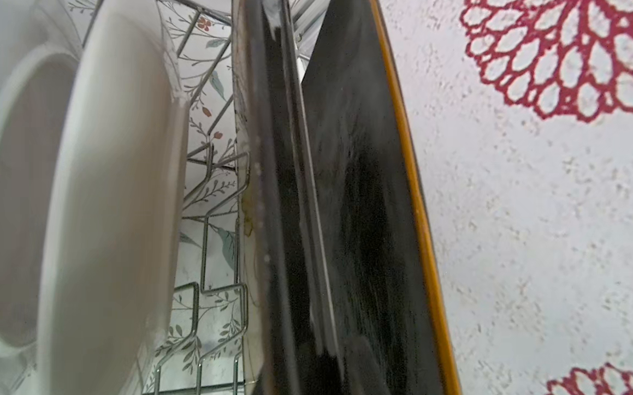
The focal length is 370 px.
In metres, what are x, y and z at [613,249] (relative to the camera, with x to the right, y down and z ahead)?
(0.240, 0.038, 0.299)

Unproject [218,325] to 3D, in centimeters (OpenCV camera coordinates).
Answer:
(-7.4, 8.9, 29.3)

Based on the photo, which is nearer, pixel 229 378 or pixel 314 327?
pixel 314 327

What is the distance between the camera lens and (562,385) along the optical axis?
344 millimetres

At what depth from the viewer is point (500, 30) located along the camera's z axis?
0.333 meters

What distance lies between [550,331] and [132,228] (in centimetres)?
36.7

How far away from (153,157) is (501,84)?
0.332m

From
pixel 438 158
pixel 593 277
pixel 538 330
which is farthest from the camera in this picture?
pixel 438 158

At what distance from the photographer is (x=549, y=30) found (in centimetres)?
30.5

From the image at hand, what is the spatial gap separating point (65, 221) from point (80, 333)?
1.14 inches

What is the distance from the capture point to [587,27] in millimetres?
285

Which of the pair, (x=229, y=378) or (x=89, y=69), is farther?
(x=229, y=378)

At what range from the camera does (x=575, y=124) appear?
30.3 cm

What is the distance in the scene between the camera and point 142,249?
0.395 ft

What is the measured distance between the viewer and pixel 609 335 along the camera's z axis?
1.020 feet

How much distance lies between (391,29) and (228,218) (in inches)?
11.04

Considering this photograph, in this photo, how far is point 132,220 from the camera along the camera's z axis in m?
0.113

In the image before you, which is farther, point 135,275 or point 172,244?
point 172,244

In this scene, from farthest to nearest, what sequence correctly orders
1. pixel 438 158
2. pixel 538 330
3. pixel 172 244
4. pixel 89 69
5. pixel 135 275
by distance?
pixel 438 158
pixel 538 330
pixel 172 244
pixel 135 275
pixel 89 69

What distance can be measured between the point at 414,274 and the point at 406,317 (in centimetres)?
1.6

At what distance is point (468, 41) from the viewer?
0.356 metres

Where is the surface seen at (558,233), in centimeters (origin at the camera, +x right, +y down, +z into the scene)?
(21.4, 2.8, 32.6)
